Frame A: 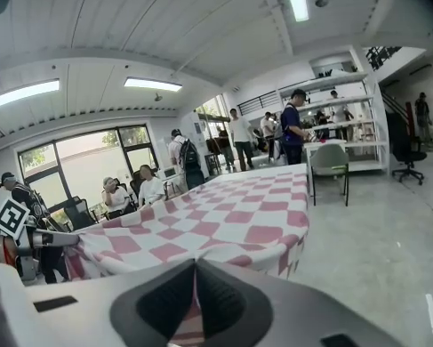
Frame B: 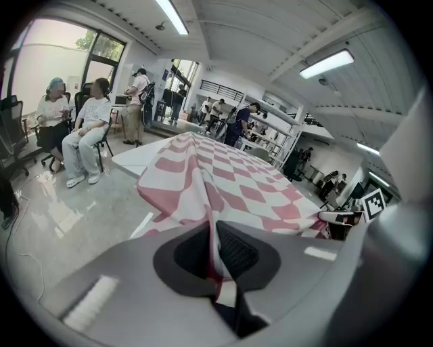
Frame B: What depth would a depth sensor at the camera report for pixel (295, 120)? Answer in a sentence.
Pixel (295, 120) sits about 234 centimeters away.
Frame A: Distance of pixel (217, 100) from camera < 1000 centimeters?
yes
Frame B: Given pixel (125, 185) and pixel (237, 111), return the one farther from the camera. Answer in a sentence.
It would be pixel (237, 111).
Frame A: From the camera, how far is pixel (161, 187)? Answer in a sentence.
Its depth is about 203 centimeters.
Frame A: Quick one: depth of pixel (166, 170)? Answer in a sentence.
I'd say 306 centimeters.
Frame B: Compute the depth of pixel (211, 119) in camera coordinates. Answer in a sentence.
Its depth is about 392 centimeters.
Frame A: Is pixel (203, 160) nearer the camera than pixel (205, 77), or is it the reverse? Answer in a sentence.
Pretty sure it's pixel (205, 77).
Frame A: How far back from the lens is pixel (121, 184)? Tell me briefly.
About 224 centimeters from the camera.
